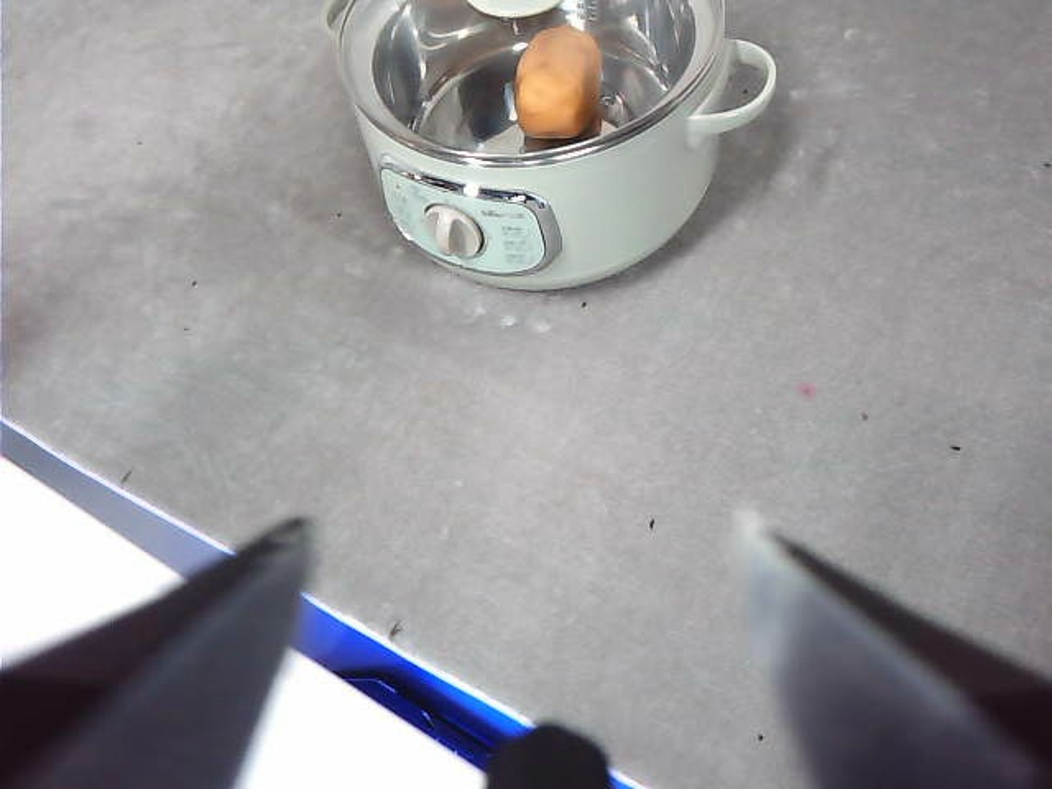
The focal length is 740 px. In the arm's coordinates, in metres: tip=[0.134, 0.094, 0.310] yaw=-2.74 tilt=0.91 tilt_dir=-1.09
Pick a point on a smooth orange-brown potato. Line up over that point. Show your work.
Smooth orange-brown potato: pixel (561, 64)
Spot straight below the gripper: (586, 729)
Error right in the image: about -0.006 m
Error up in the image: about 0.389 m
Image right, in the arm's axes = (cos(yaw), sin(yaw)) = (cos(-2.74), sin(-2.74)) = (-0.920, -0.391)
Image up, in the arm's axes = (-sin(yaw), cos(yaw)) = (0.391, -0.920)
Move = error right * image right + error up * image up = -0.006 * (-0.920, -0.391) + 0.389 * (0.391, -0.920) = (0.158, -0.356) m
New position = tip + move = (0.134, 0.094) + (0.158, -0.356) = (0.292, -0.262) m
Length of the move = sqrt(0.158^2 + (-0.356)^2) = 0.389 m
Lined up already (within 0.02 m)? 0.389 >= 0.02, so no
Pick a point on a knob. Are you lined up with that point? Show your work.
Knob: pixel (454, 230)
Spot straight below the gripper: (586, 729)
Error right in the image: about -0.072 m
Error up in the image: about 0.264 m
Image right, in the arm's axes = (cos(yaw), sin(yaw)) = (cos(-2.74), sin(-2.74)) = (-0.920, -0.391)
Image up, in the arm's axes = (-sin(yaw), cos(yaw)) = (0.391, -0.920)
Move = error right * image right + error up * image up = -0.072 * (-0.920, -0.391) + 0.264 * (0.391, -0.920) = (0.169, -0.215) m
New position = tip + move = (0.134, 0.094) + (0.169, -0.215) = (0.303, -0.121) m
Length of the move = sqrt(0.169^2 + (-0.215)^2) = 0.273 m
Lined up (within 0.02 m)? 0.273 >= 0.02, so no
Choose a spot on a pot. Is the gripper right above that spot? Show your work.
Pot: pixel (510, 209)
Spot straight below the gripper: (586, 729)
Error right in the image: about -0.035 m
Error up in the image: about 0.263 m
Image right, in the arm's axes = (cos(yaw), sin(yaw)) = (cos(-2.74), sin(-2.74)) = (-0.920, -0.391)
Image up, in the arm's axes = (-sin(yaw), cos(yaw)) = (0.391, -0.920)
Move = error right * image right + error up * image up = -0.035 * (-0.920, -0.391) + 0.263 * (0.391, -0.920) = (0.135, -0.228) m
New position = tip + move = (0.134, 0.094) + (0.135, -0.228) = (0.269, -0.134) m
Length of the move = sqrt(0.135^2 + (-0.228)^2) = 0.265 m
Lined up (within 0.02 m)? 0.265 >= 0.02, so no
